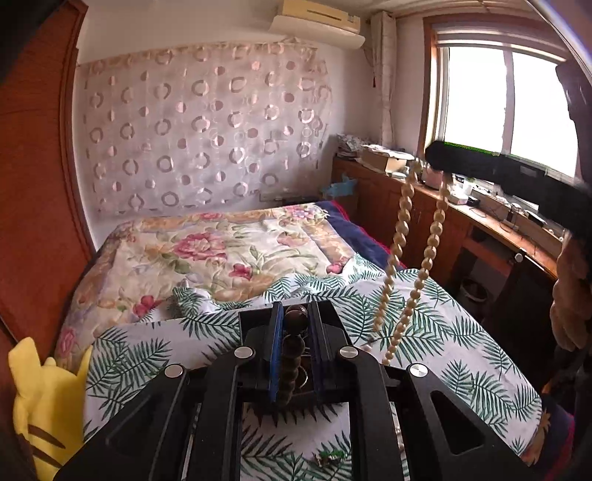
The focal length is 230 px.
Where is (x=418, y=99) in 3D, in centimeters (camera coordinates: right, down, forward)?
(107.1, -133.4, 144.3)

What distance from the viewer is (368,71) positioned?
1736 mm

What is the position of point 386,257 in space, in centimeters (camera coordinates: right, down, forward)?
(43.0, 2.5, 102.6)

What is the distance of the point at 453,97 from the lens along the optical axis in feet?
4.054

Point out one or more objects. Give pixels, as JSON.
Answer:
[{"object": "dark wooden bead bracelet", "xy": [292, 352]}]

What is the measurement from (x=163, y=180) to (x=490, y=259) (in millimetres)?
2407

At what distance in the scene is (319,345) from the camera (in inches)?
3.34

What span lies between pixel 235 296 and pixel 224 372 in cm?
72.5

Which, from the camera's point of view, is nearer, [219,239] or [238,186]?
[219,239]

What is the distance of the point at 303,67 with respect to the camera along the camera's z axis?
5.067 ft

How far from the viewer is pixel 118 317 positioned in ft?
1.811

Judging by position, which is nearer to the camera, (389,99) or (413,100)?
(413,100)

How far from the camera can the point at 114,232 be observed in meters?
0.994

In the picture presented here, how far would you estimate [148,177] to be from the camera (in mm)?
1564

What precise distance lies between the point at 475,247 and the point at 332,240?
2.796 ft

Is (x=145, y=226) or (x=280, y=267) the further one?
(x=145, y=226)

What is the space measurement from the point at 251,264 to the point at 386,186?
4.028 feet

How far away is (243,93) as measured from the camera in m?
1.526
